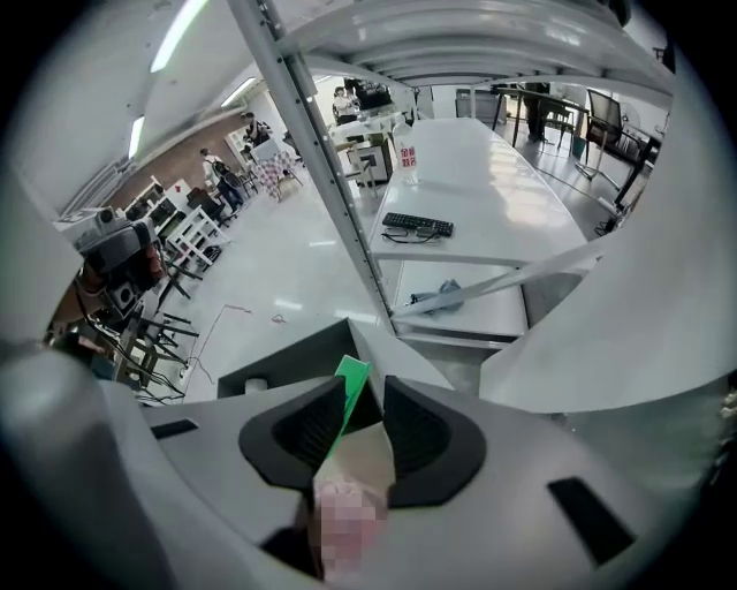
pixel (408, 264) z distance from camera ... 88.7 centimetres
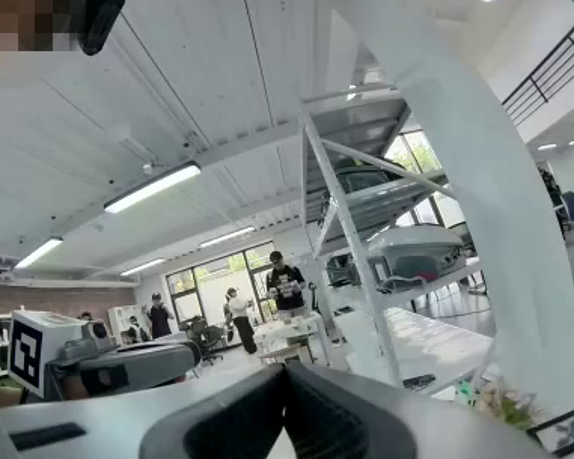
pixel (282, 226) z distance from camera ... 436.6 centimetres
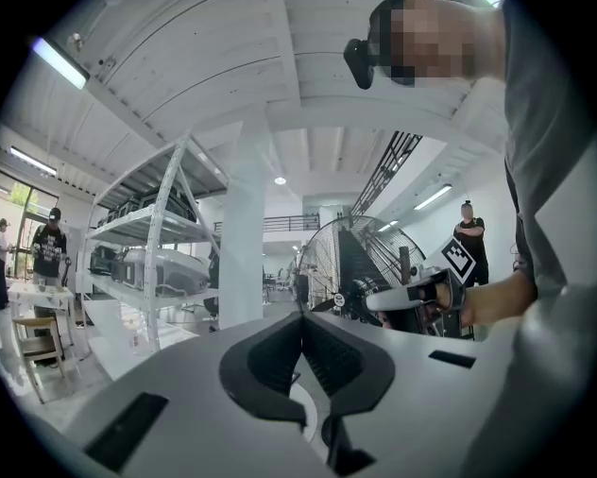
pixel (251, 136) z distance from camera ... 110.7 centimetres
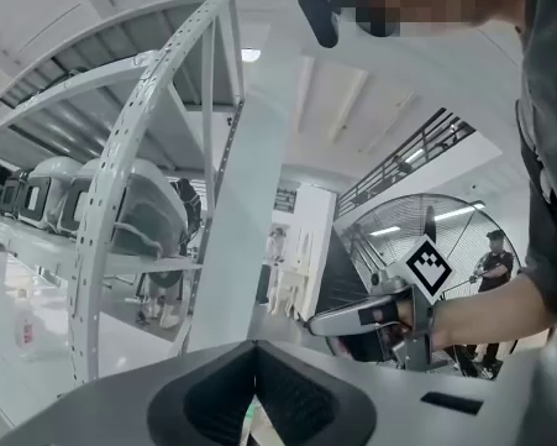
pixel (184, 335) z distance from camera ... 60.2 centimetres
